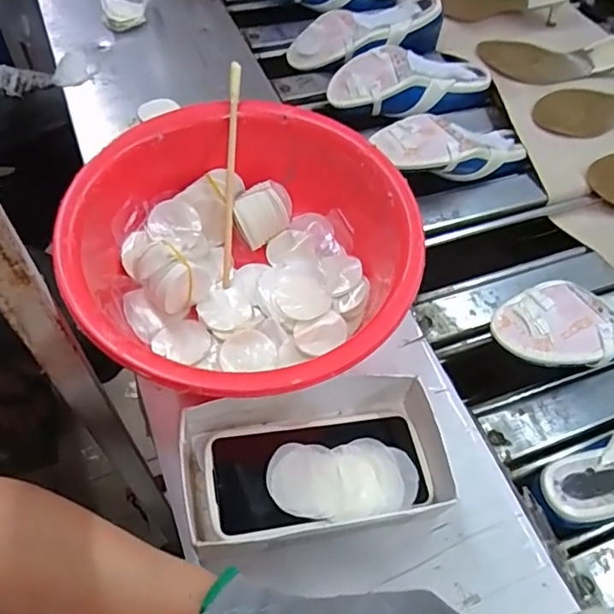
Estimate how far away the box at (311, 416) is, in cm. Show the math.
Opposite edges: (184, 483), (442, 440)
Actual size ≈ 20.1 cm
Size in pixels = sqrt((442 - 184)^2 + (483 - 440)^2) = 262 px
Focal length ≈ 560 px
Distance from the camera = focal length * actual size / size in pixels = 560 * 20.1 / 262 = 43.0 cm
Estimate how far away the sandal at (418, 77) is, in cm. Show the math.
Opposite edges: (336, 71), (484, 102)
Actual size ≈ 20.2 cm
Size in pixels = sqrt((484 - 336)^2 + (102 - 71)^2) = 151 px
Distance from the camera = focal length * actual size / size in pixels = 560 * 20.2 / 151 = 74.9 cm
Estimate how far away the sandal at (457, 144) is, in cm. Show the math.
Opposite edges: (373, 133), (520, 163)
Actual size ≈ 17.9 cm
Size in pixels = sqrt((520 - 373)^2 + (163 - 133)^2) = 150 px
Distance from the camera = focal length * actual size / size in pixels = 560 * 17.9 / 150 = 66.8 cm
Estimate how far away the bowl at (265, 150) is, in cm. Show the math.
Opposite edges: (51, 248), (424, 248)
Actual size ≈ 32.0 cm
Size in pixels = 424 - 51 = 373 px
Distance from the camera = focal length * actual size / size in pixels = 560 * 32.0 / 373 = 48.0 cm
